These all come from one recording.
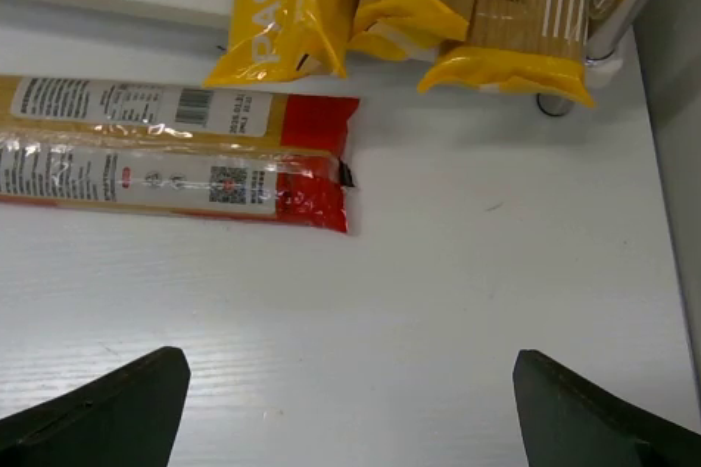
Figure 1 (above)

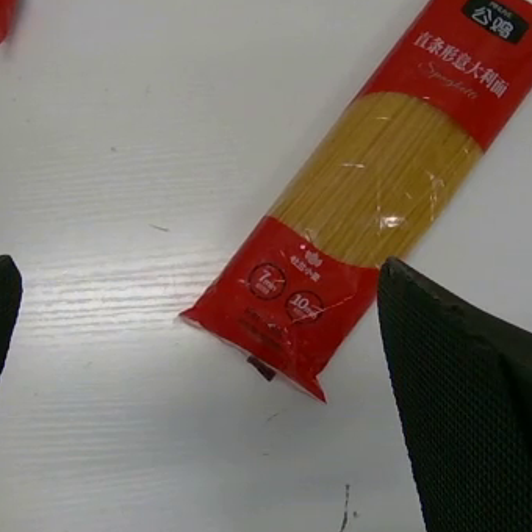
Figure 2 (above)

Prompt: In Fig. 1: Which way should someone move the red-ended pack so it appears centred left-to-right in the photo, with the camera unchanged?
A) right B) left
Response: A

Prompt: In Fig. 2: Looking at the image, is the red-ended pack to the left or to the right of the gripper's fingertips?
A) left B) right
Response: B

